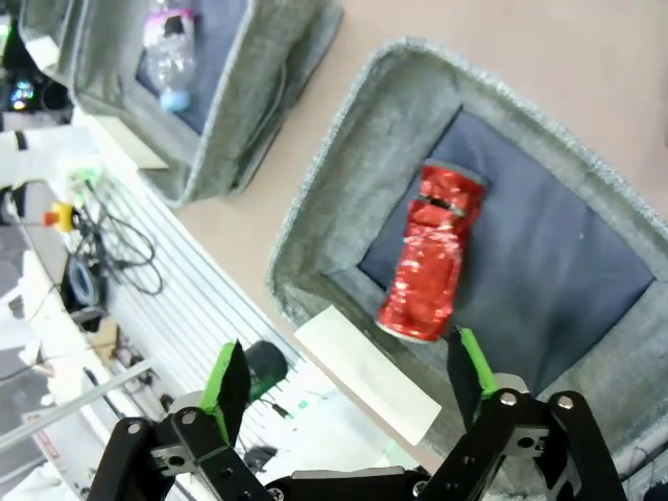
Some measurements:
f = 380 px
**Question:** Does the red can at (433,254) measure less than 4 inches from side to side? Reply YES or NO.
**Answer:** YES

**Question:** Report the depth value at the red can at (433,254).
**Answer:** 25.0 centimetres

